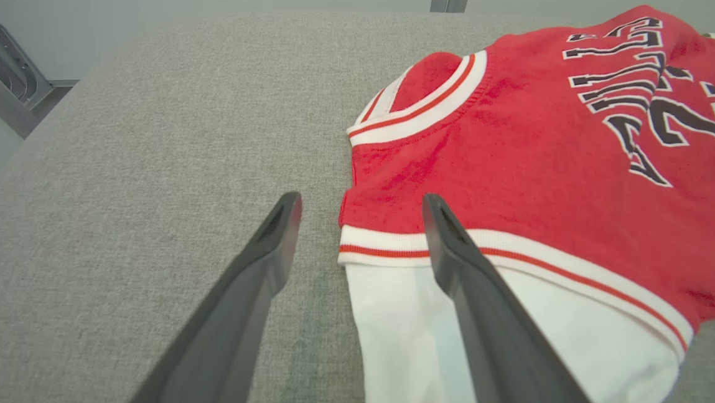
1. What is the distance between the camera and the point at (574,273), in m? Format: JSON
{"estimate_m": 0.127}
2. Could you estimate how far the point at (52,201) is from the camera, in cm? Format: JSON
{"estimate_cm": 17.5}
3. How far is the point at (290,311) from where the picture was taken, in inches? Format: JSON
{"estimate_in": 5.5}
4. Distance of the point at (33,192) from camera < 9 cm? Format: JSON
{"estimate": false}
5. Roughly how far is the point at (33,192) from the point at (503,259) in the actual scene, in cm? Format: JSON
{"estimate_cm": 27.5}
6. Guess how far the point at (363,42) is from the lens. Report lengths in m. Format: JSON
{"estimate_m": 0.269}
